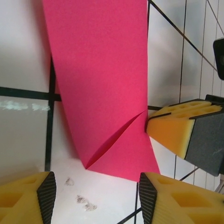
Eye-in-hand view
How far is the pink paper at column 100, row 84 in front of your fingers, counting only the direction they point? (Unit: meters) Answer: ~0.048 meters
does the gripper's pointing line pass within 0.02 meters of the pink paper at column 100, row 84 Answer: No
